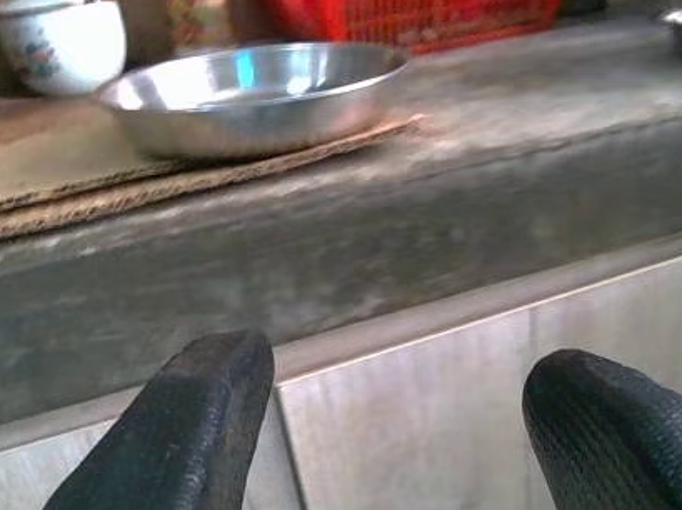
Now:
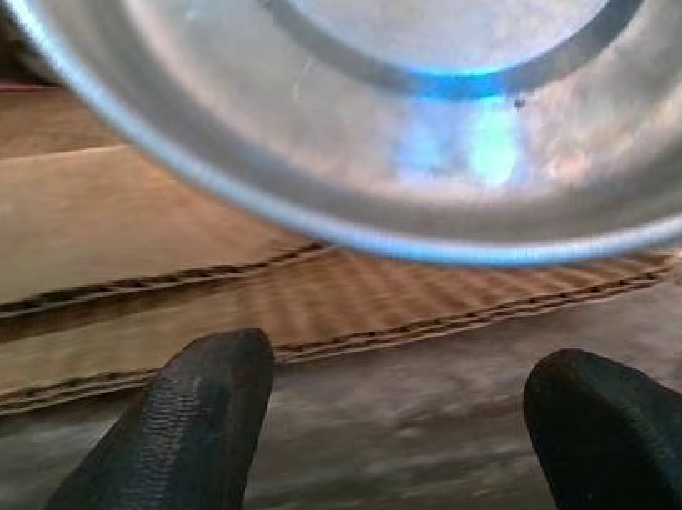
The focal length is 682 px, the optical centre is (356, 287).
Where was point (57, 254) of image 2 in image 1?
[114, 159]
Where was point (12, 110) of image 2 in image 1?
[30, 114]
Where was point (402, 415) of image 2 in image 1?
[288, 191]
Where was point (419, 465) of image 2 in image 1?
[295, 205]
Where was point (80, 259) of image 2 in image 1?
[127, 159]
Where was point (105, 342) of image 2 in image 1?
[152, 183]
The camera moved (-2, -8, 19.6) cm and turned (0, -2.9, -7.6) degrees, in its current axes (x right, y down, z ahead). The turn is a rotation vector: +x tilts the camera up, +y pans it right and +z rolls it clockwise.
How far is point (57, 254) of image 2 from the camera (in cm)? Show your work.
Match in image 1: (114, 159)
Lens distortion: small
With the camera's turn undone = (114, 159) rotated by (0, 2.9, 7.6) degrees = (171, 133)
Parallax in y = 133 - 254 = -121 px
Pixels from centre = 133 - 287 = -154 px
Depth = (focal length * move down - pixels from centre * move ahead) / parallax = (682 * (-8) - (-154) * 19.6) / (-121) = (-5456 - (-3018.4)) / (-121) = -2437.6 / (-121) = 20.1 cm
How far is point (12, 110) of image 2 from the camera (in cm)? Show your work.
Match in image 1: (30, 114)
Lens distortion: small
With the camera's turn undone = (30, 114) rotated by (0, 2.9, 7.6) degrees = (96, 79)
Parallax in x = 96 - 12 = 84 px
Pixels from centre = 96 - 356 = -260 px
Depth = (focal length * move right - pixels from centre * move ahead) / parallax = (682 * (-2) - (-260) * 19.6) / 84 = (-1364 - (-5096)) / 84 = 3732 / 84 = 44.4 cm
